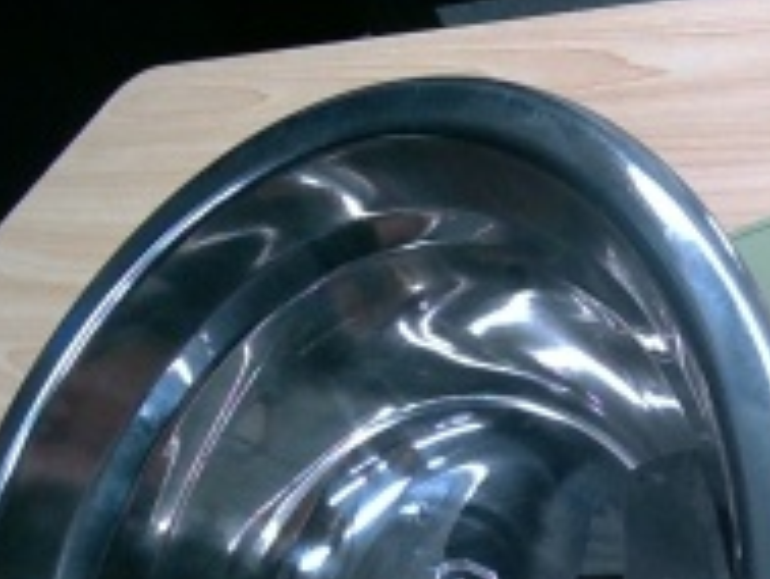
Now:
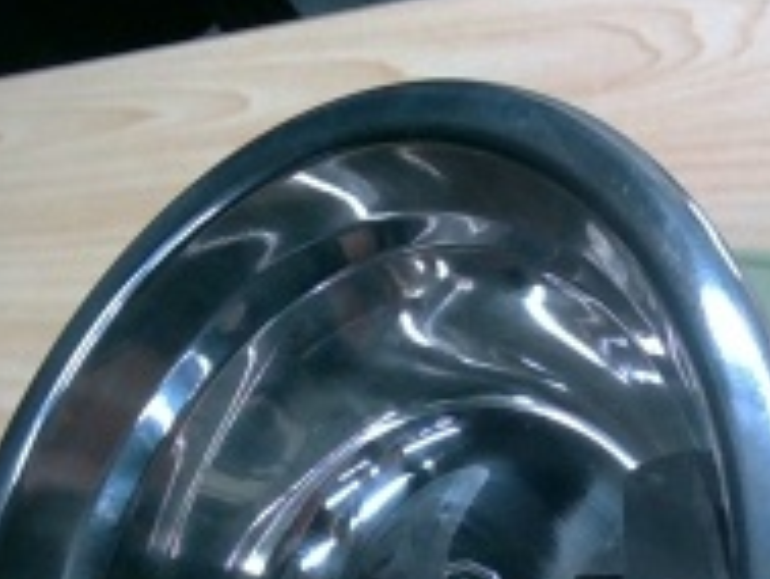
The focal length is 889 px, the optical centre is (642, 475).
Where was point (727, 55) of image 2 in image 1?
out of view
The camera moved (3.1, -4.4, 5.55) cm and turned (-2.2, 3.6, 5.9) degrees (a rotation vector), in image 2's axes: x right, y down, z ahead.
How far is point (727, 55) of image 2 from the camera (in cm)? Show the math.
In image 1: out of view, so can't triangulate
Estimated depth ~ 22.6 cm
